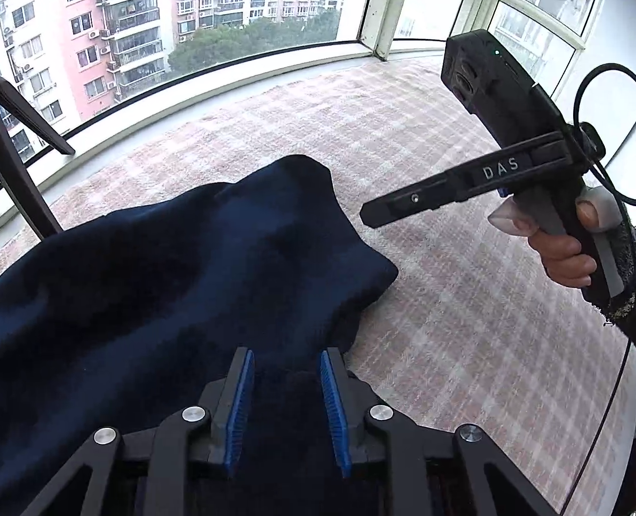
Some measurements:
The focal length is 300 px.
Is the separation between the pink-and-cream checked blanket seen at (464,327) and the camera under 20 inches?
yes
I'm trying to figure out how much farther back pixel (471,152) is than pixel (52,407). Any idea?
approx. 11.0 inches
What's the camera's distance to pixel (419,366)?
approx. 8.1 inches
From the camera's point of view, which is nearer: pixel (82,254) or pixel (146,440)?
pixel (146,440)
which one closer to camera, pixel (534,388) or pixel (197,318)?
pixel (197,318)
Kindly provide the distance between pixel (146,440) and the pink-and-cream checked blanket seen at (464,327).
approx. 9.7 inches
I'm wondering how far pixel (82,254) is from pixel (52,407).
approx. 4.2 inches
